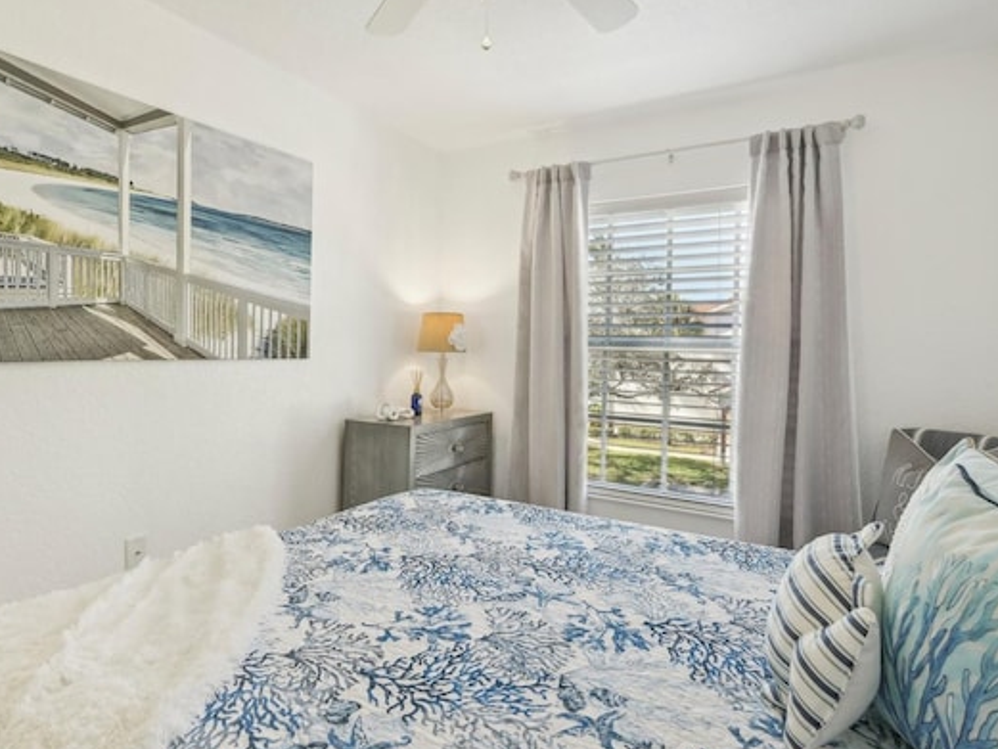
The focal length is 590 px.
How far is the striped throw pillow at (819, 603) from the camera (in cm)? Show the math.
Edges: (881, 524), (774, 703)
True size ~ 33.2 cm
Size in the image = sqrt((881 - 774)**2 + (703 - 524)**2) = 209 px
Distance from the camera = focal length * true size / size in the image = 590 * 33.2 / 209 = 93.7 cm
